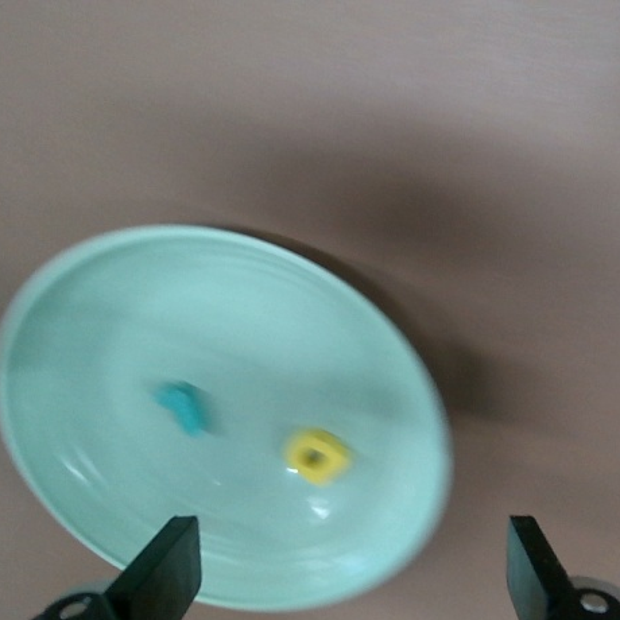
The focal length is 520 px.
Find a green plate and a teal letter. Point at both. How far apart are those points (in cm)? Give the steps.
Green plate: pixel (155, 309), depth ≈ 22.4 cm
Teal letter: pixel (186, 410), depth ≈ 23.8 cm
Gap in the image plane ≈ 4.6 cm
Depth gap = 23.8 − 22.4 = 1.4 cm
Straight-line distance = √(gap in the image plane² + depth gap²) = √(4.6² + 1.4²) = 4.8 cm
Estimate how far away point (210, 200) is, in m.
0.210
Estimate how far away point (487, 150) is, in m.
0.193
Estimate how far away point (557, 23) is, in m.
0.175
